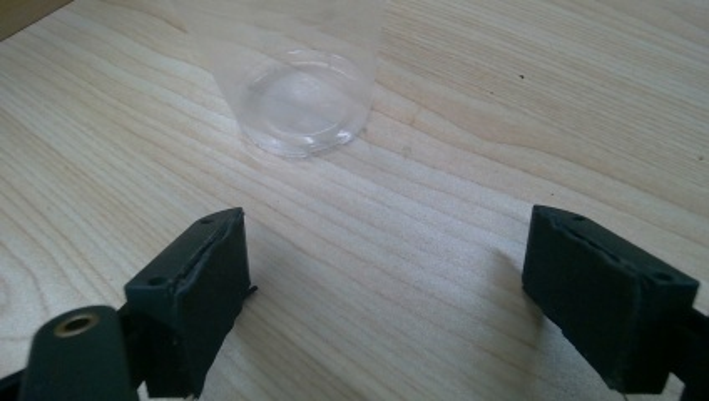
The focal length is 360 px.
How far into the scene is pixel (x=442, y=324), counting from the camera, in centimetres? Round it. approximately 10 centimetres
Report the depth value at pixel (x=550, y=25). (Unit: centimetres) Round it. approximately 16 centimetres
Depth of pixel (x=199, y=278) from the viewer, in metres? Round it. approximately 0.06 metres
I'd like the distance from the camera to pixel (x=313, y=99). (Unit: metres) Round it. approximately 0.12 metres
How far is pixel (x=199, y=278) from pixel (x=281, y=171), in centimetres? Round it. approximately 6 centimetres
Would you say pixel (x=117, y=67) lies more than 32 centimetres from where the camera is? no
